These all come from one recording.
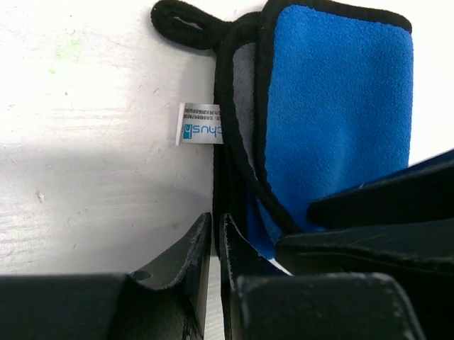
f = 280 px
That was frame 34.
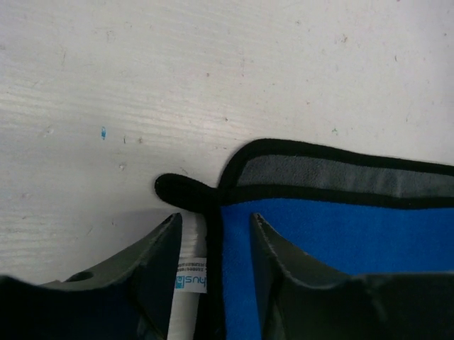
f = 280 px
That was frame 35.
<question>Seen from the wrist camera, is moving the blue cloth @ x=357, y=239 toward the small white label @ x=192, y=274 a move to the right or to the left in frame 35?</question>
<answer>left</answer>
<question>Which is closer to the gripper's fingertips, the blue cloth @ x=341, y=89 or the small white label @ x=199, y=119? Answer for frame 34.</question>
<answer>small white label</answer>
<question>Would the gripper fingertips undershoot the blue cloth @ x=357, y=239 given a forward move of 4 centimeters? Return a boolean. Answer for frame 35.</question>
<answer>false</answer>
